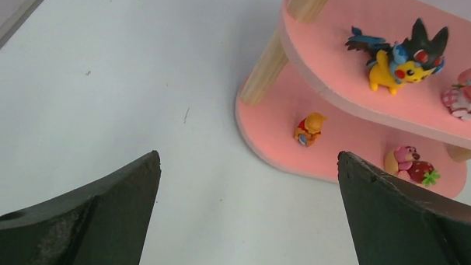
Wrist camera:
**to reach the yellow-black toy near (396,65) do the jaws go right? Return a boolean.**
True

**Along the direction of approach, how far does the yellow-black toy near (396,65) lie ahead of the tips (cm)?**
10.1

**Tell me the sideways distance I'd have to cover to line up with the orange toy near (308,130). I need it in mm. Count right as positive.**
75

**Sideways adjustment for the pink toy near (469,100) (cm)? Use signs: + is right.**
19.4

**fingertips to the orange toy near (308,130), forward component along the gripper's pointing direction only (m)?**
0.160

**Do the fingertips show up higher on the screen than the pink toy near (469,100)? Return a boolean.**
False

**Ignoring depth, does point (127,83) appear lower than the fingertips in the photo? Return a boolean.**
False

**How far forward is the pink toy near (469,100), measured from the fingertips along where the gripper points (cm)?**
10.3

